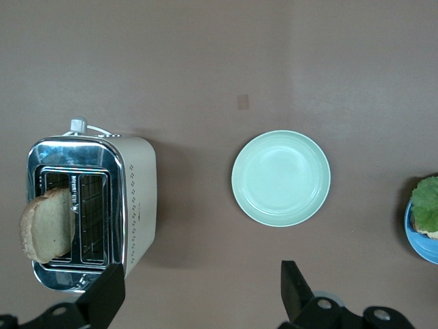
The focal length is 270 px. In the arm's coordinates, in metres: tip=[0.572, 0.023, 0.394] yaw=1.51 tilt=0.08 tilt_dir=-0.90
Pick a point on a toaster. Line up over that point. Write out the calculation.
Toaster: pixel (133, 198)
Where the gripper would land: (227, 170)
Gap right in the image ≈ -0.148 m
Gap up in the image ≈ -0.021 m
Image right, in the arm's axes = (cos(yaw), sin(yaw)) = (cos(1.51), sin(1.51)) = (0.061, 0.998)
Image up, in the arm's axes = (-sin(yaw), cos(yaw)) = (-0.998, 0.061)
Move = gap right · image right + gap up · image up = -0.148 · (0.061, 0.998) + (-0.021) · (-0.998, 0.061) = (0.012, -0.149) m
Goal = tip + move = (0.572, 0.023) + (0.012, -0.149) = (0.584, -0.126) m
Length of the move = √(0.012² + (-0.149)²) = 0.149 m
Already lined up (within 0.02 m)? 0.149 ≥ 0.02, so no
